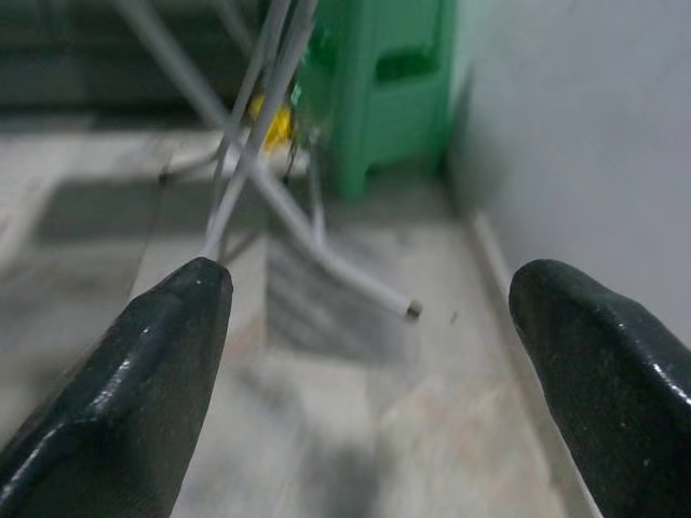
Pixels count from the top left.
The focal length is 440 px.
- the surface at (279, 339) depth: 34.2 inches
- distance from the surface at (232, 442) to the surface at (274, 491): 4.2 inches
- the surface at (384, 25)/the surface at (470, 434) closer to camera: the surface at (470, 434)
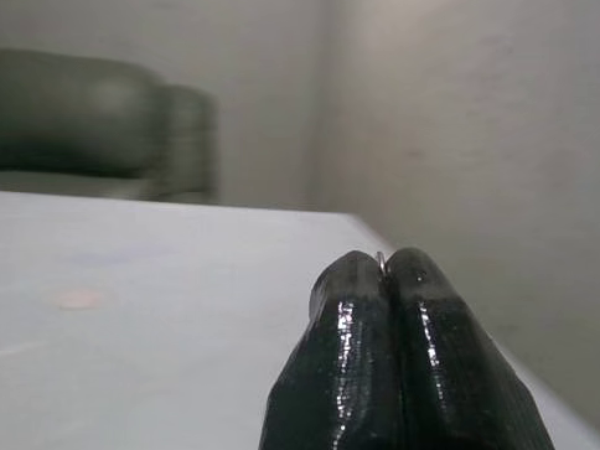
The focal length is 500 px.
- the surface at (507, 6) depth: 31.6 inches
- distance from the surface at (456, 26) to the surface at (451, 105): 5.6 inches
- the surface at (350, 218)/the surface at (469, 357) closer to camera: the surface at (469, 357)
